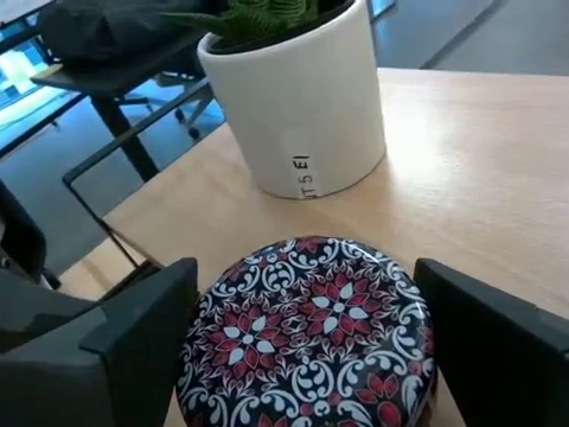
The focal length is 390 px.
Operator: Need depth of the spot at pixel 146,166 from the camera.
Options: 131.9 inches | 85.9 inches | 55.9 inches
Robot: 55.9 inches
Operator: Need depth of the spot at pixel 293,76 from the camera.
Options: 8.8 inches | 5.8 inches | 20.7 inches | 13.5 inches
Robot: 5.8 inches
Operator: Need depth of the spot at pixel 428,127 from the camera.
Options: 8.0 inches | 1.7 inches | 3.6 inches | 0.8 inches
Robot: 8.0 inches
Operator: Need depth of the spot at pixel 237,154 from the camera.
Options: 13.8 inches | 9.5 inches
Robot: 9.5 inches
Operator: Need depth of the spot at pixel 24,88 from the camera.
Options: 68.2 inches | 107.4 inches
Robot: 107.4 inches
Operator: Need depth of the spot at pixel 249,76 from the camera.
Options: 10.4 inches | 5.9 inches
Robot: 5.9 inches
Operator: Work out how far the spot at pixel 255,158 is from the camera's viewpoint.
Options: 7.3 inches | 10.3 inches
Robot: 7.3 inches
